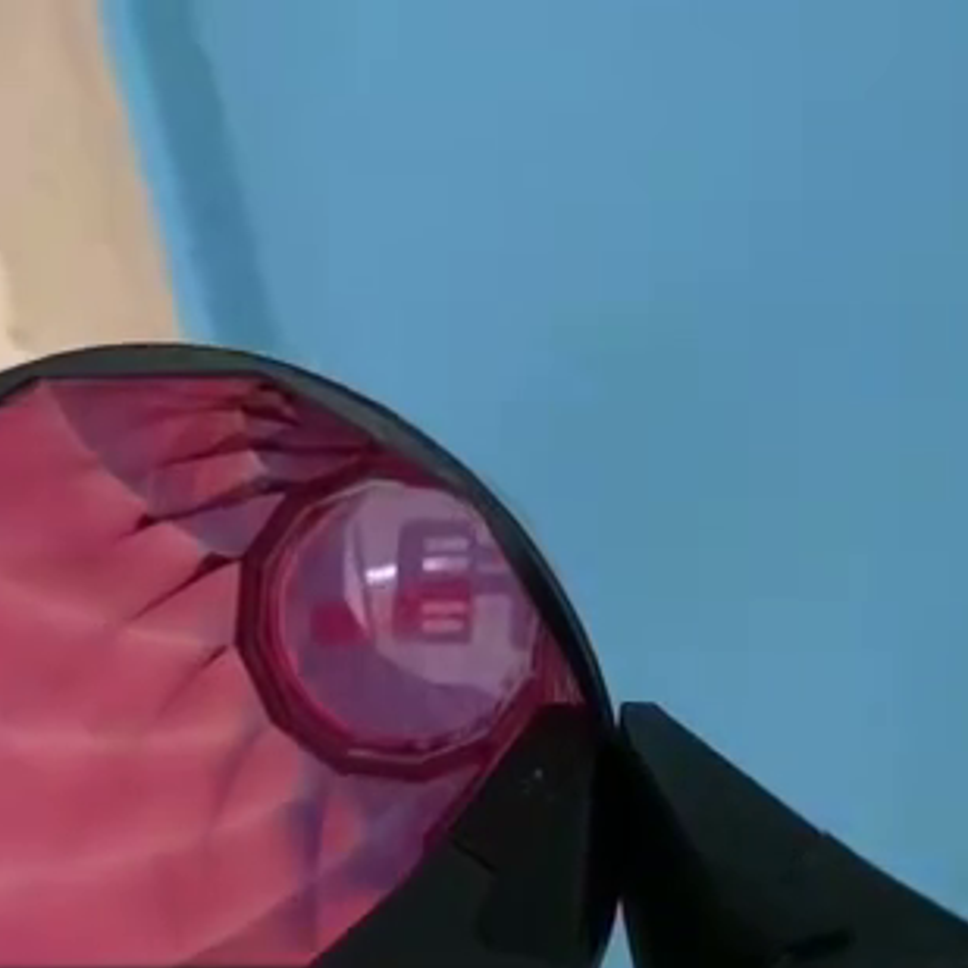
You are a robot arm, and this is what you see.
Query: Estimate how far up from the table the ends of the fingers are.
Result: approximately 221 mm
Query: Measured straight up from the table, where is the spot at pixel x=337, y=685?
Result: approximately 200 mm
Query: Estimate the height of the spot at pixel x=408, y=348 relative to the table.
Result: approximately 0 mm
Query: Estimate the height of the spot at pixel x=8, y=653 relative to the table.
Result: approximately 214 mm
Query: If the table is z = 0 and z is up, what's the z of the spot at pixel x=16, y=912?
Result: approximately 224 mm
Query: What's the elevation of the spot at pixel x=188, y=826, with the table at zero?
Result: approximately 212 mm
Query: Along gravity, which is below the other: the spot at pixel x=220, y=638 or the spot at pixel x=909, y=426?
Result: the spot at pixel x=909, y=426
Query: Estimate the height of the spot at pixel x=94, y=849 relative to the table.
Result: approximately 218 mm
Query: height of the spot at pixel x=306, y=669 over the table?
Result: approximately 200 mm
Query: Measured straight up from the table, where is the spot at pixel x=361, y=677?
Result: approximately 200 mm
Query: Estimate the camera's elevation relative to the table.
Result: approximately 324 mm
